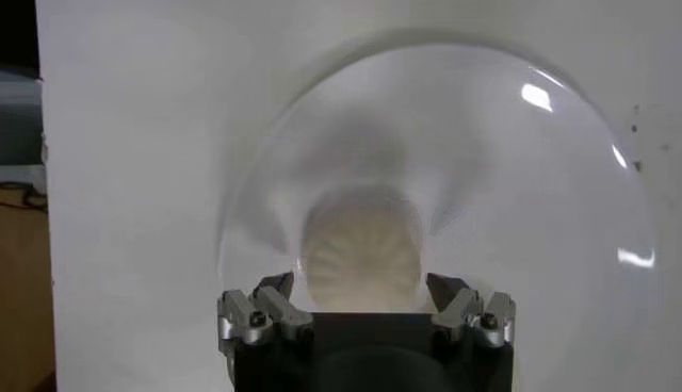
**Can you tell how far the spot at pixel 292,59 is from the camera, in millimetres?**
251

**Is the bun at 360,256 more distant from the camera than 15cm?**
Yes.

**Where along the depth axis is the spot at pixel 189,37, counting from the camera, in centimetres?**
24.4

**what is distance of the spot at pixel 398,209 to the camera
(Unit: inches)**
10.1

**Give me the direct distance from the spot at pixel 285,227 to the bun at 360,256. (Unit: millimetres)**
62

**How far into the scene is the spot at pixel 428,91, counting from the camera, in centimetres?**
24.3

